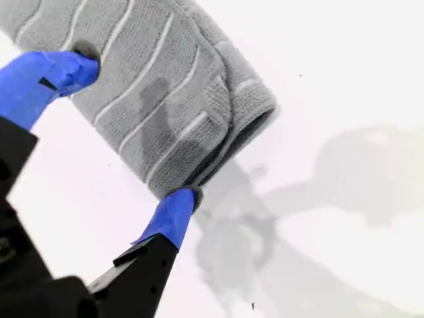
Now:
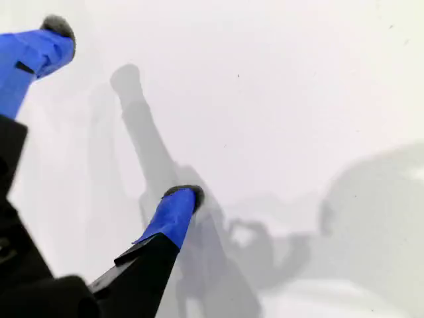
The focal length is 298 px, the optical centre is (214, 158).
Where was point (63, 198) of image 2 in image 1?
[192, 258]
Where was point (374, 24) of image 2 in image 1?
out of view
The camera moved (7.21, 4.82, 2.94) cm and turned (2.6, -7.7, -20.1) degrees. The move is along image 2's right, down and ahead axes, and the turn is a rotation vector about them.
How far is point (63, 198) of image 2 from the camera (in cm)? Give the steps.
Match in image 1: (192, 258)
Lens distortion: small
With the camera's turn undone = (192, 258) rotated by (-2.6, 7.7, 20.1) degrees = (196, 265)
Disparity in x = 196 - 63 = 133 px
Pixels from centre = 196 - 214 = -18 px
Depth = (focal length × move right - pixels from centre × move ahead) / disparity = (298 × 7.21 - (-18) × 2.94) / 133 = (2148.58 - (-52.92)) / 133 = 2201.5 / 133 = 16.6 cm
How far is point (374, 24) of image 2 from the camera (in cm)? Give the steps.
Match in image 1: out of view, so can't triangulate
Estimated depth ≈ 8.9 cm
